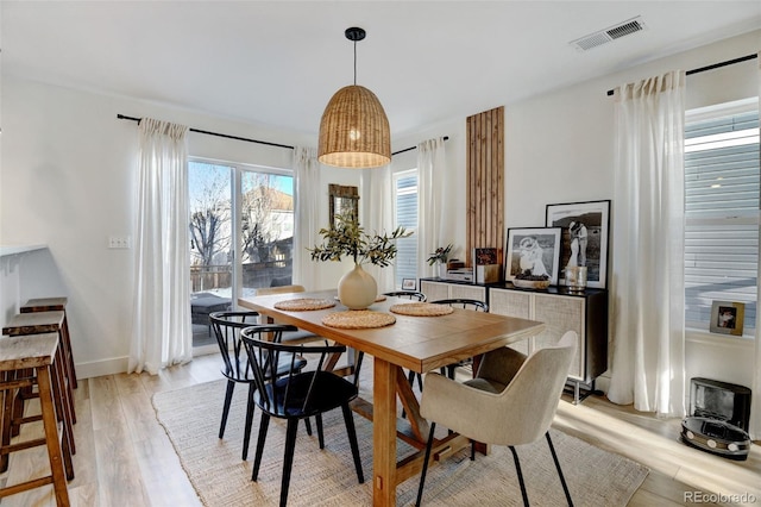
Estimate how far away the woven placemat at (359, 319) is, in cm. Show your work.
Edge pixels: (322, 321), (396, 319)
Real span: about 38.0 cm
Span in pixels = sqrt((396 - 322)^2 + (321 - 319)^2) = 74 px
Focal length: about 370 px
Depth = focal length * real span / span in pixels = 370 * 38.0 / 74 = 190.0 cm
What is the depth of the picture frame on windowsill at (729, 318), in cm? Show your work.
Edge pixels: (727, 301), (727, 334)
Real span: about 21.7 cm
Span in pixels = 334 - 301 = 33 px
Depth = focal length * real span / span in pixels = 370 * 21.7 / 33 = 243.3 cm
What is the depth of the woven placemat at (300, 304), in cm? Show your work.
Edge pixels: (274, 304), (335, 304)
Real span: about 38.9 cm
Span in pixels = 335 - 274 = 61 px
Depth = focal length * real span / span in pixels = 370 * 38.9 / 61 = 236.0 cm
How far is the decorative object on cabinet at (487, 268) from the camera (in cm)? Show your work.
Edge pixels: (487, 247), (487, 284)
Real span: about 34.5 cm
Span in pixels = 284 - 247 = 37 px
Depth = focal length * real span / span in pixels = 370 * 34.5 / 37 = 345.0 cm
